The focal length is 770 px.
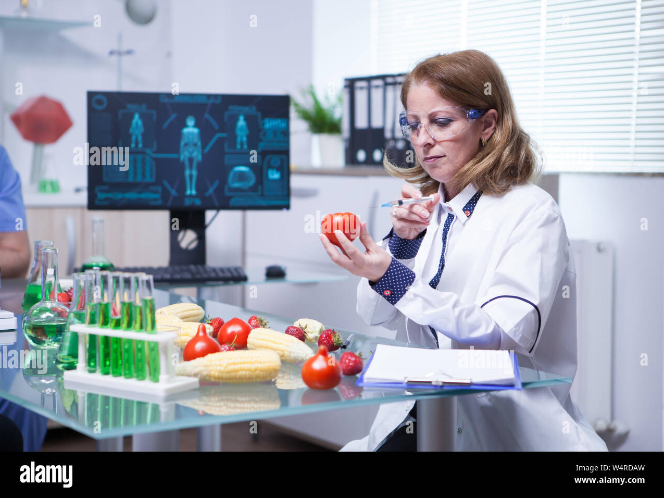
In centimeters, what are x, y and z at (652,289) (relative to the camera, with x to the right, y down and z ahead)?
(103, 13, 247)

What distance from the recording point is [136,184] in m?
2.76

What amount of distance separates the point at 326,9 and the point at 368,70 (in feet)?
1.19

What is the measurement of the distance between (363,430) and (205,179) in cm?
116

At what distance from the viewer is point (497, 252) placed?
1.62 metres

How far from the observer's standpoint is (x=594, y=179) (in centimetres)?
262

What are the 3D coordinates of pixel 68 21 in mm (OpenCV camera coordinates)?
(-1399, -1209, 4098)

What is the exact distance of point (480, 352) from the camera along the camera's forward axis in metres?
1.31

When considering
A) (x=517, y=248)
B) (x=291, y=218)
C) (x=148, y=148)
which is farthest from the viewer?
(x=291, y=218)

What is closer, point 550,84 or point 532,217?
point 532,217

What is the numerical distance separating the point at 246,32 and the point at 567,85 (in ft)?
5.53

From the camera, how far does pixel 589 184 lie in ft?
8.64

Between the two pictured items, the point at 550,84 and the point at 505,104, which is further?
the point at 550,84

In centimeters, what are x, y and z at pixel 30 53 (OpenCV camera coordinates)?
(-162, -105, 415)

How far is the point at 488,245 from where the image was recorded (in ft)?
5.46

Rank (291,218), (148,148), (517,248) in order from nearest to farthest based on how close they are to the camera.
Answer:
(517,248) → (148,148) → (291,218)

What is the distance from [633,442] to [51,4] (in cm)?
354

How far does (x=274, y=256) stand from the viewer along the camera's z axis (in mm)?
3459

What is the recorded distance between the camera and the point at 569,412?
5.18 ft

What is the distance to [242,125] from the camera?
111 inches

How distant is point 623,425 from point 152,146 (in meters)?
1.87

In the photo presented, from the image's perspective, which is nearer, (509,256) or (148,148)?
(509,256)

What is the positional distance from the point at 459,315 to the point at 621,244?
130cm
